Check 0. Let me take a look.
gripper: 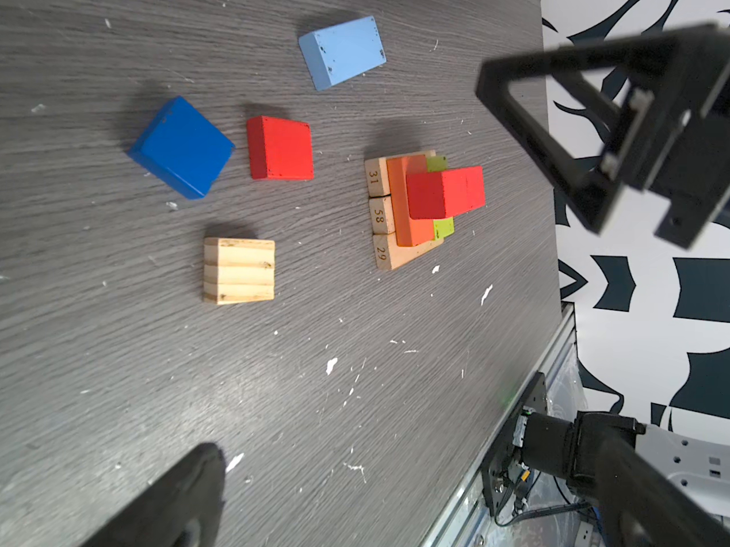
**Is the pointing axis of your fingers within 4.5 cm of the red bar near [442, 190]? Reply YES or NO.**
YES.

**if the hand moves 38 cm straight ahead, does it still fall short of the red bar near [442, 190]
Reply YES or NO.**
NO.

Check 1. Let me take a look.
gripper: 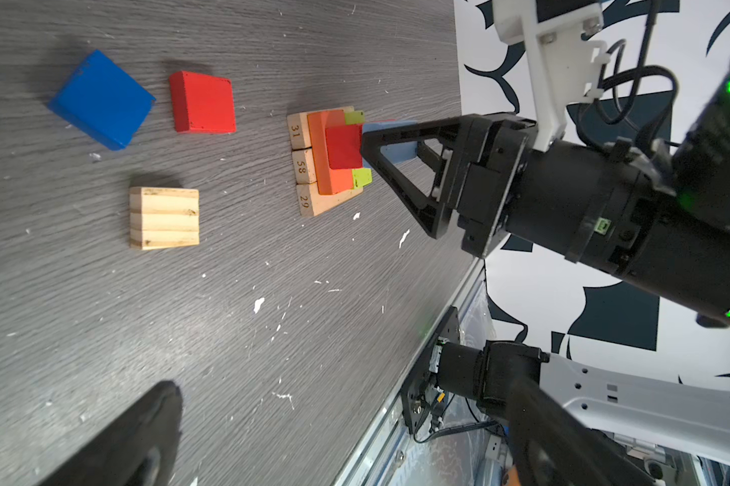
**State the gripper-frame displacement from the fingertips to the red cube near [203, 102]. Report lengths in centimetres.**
Left 7.3 cm; up 5.3 cm; forward 13.2 cm.

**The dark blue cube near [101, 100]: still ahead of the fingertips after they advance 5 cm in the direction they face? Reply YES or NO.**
YES.

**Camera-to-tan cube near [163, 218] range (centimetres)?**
17.2 cm.

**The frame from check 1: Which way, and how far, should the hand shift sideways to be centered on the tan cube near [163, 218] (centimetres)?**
Left 8.8 cm.

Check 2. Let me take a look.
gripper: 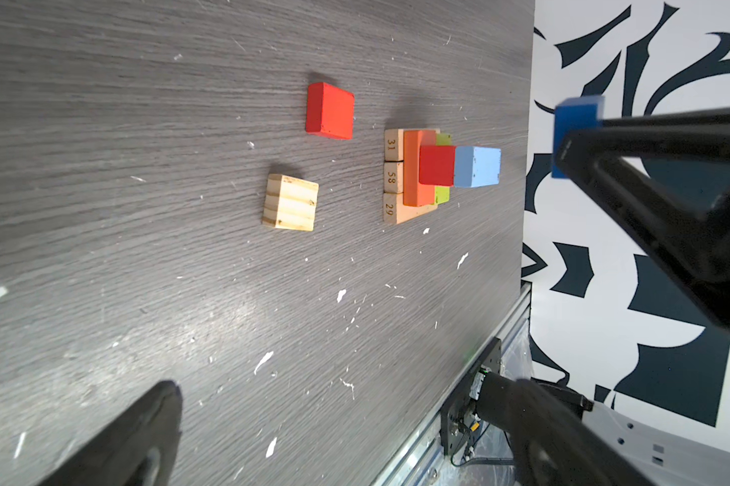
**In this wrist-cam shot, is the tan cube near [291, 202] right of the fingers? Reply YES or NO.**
NO.

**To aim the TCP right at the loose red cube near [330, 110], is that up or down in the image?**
Up.

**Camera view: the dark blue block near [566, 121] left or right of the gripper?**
Right.

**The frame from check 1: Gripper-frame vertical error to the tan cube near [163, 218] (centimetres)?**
Up 0.6 cm.

